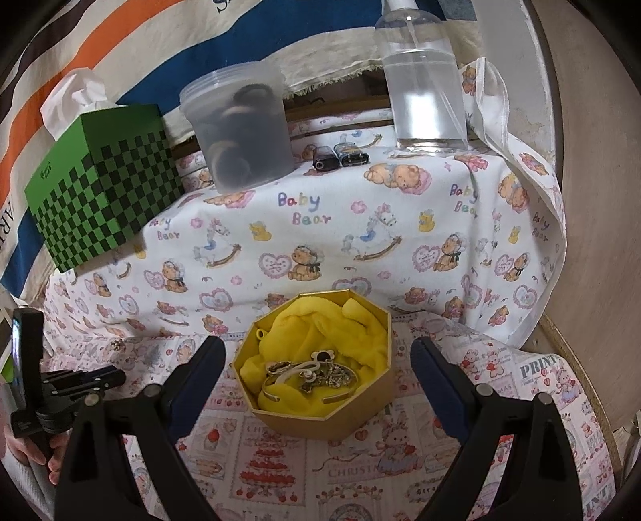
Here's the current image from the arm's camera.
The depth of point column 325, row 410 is 138 mm.
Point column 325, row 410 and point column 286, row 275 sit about 118 mm from each other.
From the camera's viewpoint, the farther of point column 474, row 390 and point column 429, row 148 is point column 429, row 148.
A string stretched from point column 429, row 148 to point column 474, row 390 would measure 198 mm.
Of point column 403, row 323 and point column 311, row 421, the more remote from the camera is point column 403, row 323.
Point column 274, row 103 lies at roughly 164 mm from the camera.
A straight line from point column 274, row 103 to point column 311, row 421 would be 227 mm long.
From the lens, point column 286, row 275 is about 213 mm away.
